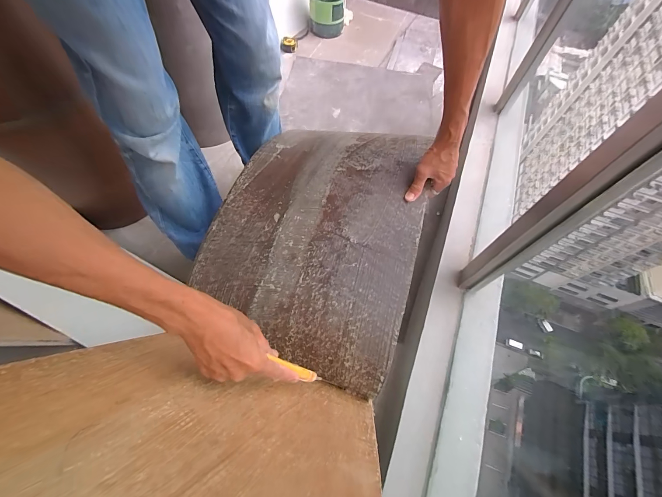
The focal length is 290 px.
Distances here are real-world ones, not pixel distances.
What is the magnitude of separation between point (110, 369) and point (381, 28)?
1670 mm

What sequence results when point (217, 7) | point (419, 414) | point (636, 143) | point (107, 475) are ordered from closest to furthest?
point (107, 475) → point (636, 143) → point (217, 7) → point (419, 414)

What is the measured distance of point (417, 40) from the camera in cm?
130.1

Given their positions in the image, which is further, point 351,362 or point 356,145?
point 356,145

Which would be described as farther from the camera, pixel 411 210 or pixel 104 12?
pixel 411 210

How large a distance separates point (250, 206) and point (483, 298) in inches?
21.55

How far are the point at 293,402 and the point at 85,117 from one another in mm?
762

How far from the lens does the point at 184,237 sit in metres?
0.591

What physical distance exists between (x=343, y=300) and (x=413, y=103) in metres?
0.953

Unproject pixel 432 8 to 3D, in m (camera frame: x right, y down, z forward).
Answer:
(0.494, -1.164, 1.398)

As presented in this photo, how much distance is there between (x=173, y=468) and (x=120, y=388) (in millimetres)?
112

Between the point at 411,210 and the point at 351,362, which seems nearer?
the point at 351,362

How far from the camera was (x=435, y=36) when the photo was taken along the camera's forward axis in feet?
4.251

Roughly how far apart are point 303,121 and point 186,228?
0.654 m

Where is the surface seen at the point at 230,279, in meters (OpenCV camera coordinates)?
(-0.167, 0.052, 0.479)

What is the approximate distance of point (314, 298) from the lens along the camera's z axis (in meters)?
0.467

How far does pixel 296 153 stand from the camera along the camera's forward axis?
1.925 ft

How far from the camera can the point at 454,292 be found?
2.166ft

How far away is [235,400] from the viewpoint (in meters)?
0.337

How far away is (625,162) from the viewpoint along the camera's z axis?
1.069ft

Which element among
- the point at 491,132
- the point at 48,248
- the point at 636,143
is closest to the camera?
the point at 48,248

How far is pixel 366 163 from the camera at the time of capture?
1.822 ft

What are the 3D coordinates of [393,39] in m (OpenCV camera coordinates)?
(0.292, -0.977, 1.345)
